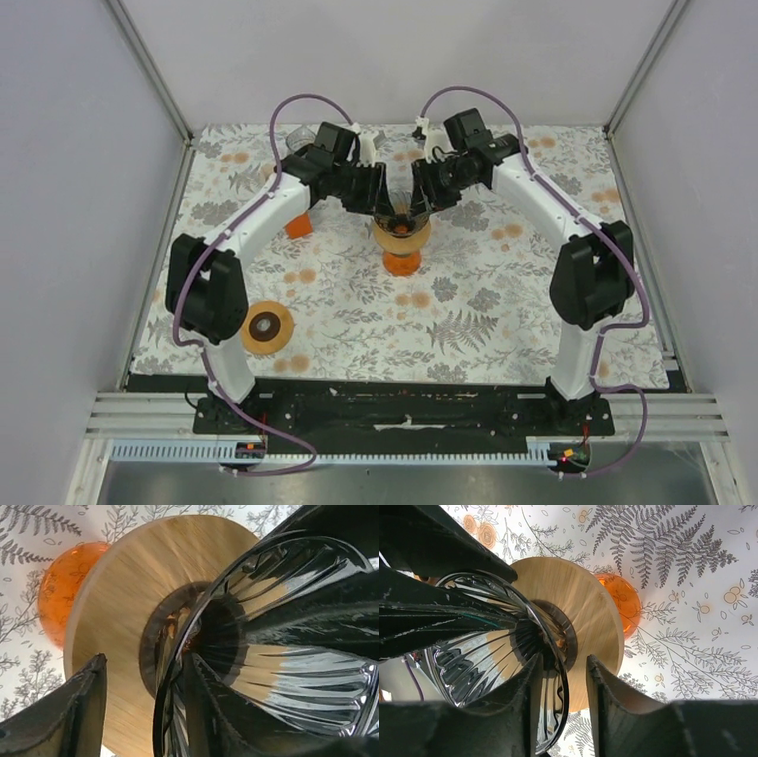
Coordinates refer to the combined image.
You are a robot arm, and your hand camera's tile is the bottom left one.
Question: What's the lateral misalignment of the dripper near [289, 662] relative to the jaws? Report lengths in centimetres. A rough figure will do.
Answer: right by 7

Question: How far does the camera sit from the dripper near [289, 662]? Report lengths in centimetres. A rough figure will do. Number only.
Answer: 18

